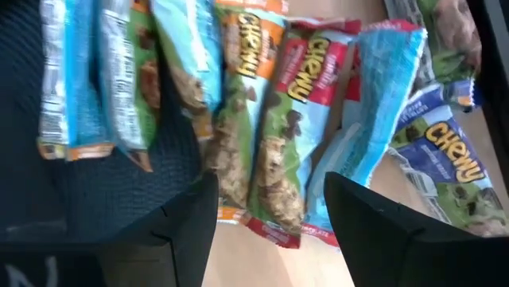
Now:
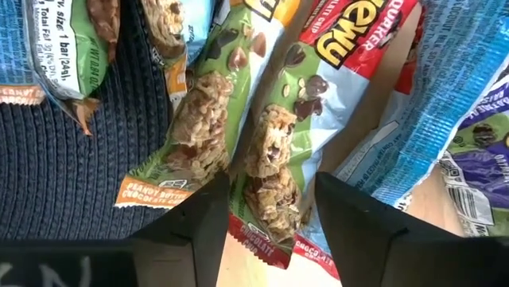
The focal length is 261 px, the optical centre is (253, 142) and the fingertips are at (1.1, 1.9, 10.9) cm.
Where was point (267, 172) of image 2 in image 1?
[272, 181]
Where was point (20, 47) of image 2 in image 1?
[97, 120]
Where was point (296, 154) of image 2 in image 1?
[289, 165]
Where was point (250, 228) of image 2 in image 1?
[268, 225]
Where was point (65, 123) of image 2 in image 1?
[129, 166]
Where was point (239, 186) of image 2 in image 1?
[255, 195]
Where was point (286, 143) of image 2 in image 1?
[281, 159]
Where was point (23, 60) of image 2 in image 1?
[98, 128]
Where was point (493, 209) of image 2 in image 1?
[436, 184]
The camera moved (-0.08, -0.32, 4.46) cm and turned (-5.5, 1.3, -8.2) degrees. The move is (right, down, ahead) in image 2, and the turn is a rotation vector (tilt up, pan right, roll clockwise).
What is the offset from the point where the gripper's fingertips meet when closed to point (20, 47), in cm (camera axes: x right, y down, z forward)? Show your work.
In image 1: (97, 120)
Lens distortion: small
With the camera's turn undone = (97, 120) rotated by (5.5, -1.3, 8.2) degrees = (93, 71)
Disparity in x = 93 - 20 = 73 px
Pixels from centre = 93 - 253 = -160 px
Depth = (focal length × move right - pixels from centre × move ahead) / disparity = (261 × (-0.08) - (-160) × 4.46) / 73 = (-20.88 - (-713.6)) / 73 = 692.72 / 73 = 9.5 cm
Right of the camera = (x - centre x) × depth / focal length = (20 - 253) × 9.5 / 261 = -8.5 cm
Down from the camera = (y - centre y) × depth / focal length = (47 - 142) × 9.5 / 261 = -3.5 cm
From the fingertips = (right, down, depth) - fingertips = (-8.5, -3.5, 9.5) - (1.1, 1.9, 10.9) = (-9.6, -5.4, -1.4) cm
Between the fingers? no
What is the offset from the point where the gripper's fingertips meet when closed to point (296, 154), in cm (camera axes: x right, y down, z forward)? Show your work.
In image 1: (289, 165)
Lens distortion: small
With the camera's turn undone = (289, 165) rotated by (5.5, -1.3, 8.2) degrees = (281, 144)
Disparity in x = 281 - 296 = -15 px
Pixels from centre = 281 - 253 = 28 px
Depth = (focal length × move right - pixels from centre × move ahead) / disparity = (261 × (-0.08) - 28 × 4.46) / (-15) = (-20.88 - 124.88) / (-15) = -145.76 / (-15) = 9.7 cm
Right of the camera = (x - centre x) × depth / focal length = (296 - 253) × 9.7 / 261 = 1.6 cm
Down from the camera = (y - centre y) × depth / focal length = (154 - 142) × 9.7 / 261 = 0.4 cm
From the fingertips = (right, down, depth) - fingertips = (1.6, 0.4, 9.7) - (1.1, 1.9, 10.9) = (0.5, -1.5, -1.2) cm
Between the fingers? maybe
